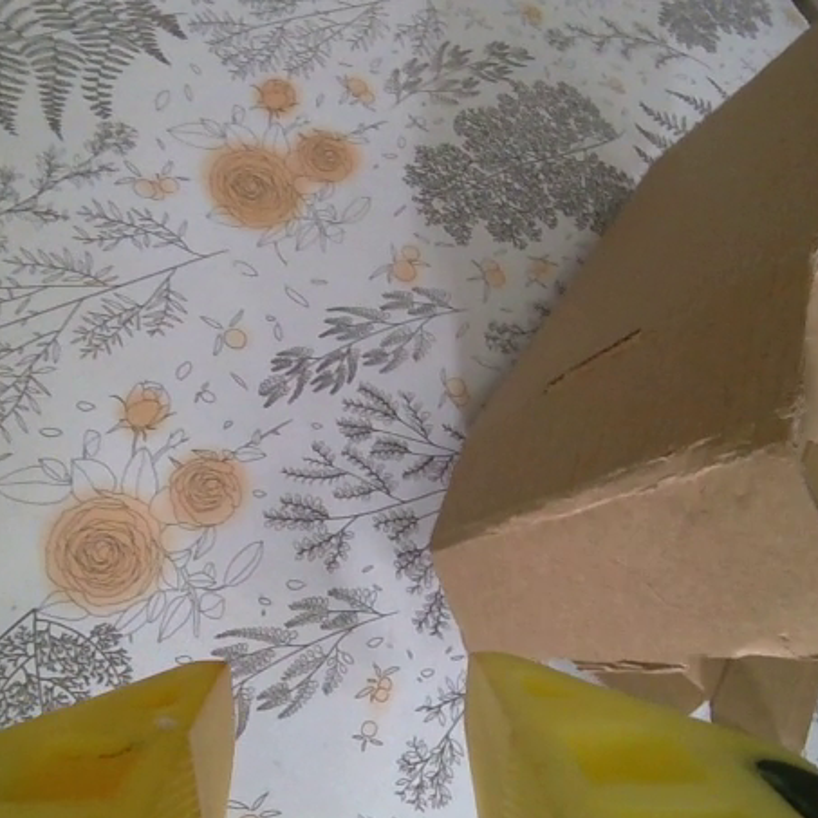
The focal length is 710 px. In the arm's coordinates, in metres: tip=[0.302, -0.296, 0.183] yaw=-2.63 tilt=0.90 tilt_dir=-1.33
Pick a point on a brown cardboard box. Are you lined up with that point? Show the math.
Brown cardboard box: at (654, 519)
Going straight down, the gripper lands at: (195, 717)
Error right in the picture ≈ 0.081 m
Error up in the picture ≈ 0.038 m
Picture right, in the arm's axes = (cos(yaw), sin(yaw)) = (cos(-2.63), sin(-2.63)) = (-0.872, -0.490)
Picture up, in the arm's axes = (-sin(yaw), cos(yaw)) = (0.490, -0.872)
Move = error right × picture right + error up × picture up = 0.081 × (-0.872, -0.490) + 0.038 × (0.490, -0.872) = (-0.052, -0.073) m
Target = tip + move = (0.302, -0.296) + (-0.052, -0.073) = (0.250, -0.369) m
Length of the move = √((-0.052)² + (-0.073)²) = 0.090 m
Lined up (within 0.02 m)? 0.090 ≥ 0.02, so no
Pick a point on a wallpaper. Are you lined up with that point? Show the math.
Wallpaper: at (242, 248)
Going straight down, the gripper lands at: (195, 717)
Error right in the picture ≈ 0.006 m
Error up in the picture ≈ 0.188 m
Picture right, in the arm's axes = (cos(yaw), sin(yaw)) = (cos(-2.63), sin(-2.63)) = (-0.872, -0.490)
Picture up, in the arm's axes = (-sin(yaw), cos(yaw)) = (0.490, -0.872)
Move = error right × picture right + error up × picture up = 0.006 × (-0.872, -0.490) + 0.188 × (0.490, -0.872) = (0.087, -0.167) m
Target = tip + move = (0.302, -0.296) + (0.087, -0.167) = (0.389, -0.463) m
Length of the move = √(0.087² + (-0.167)²) = 0.188 m
Lined up (within 0.02 m)? 0.188 ≥ 0.02, so no
